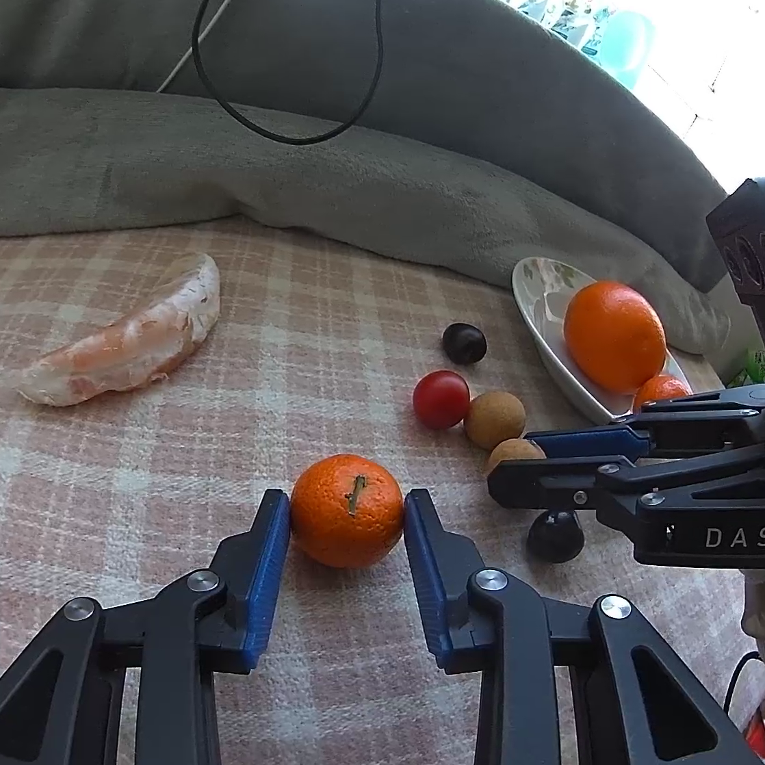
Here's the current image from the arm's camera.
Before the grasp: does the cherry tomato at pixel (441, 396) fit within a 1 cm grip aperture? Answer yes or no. No
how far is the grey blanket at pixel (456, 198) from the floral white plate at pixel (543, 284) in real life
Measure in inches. 4 in
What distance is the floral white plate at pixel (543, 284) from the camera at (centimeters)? 27 cm
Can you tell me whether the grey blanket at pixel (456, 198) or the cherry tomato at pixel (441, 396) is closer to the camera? The cherry tomato
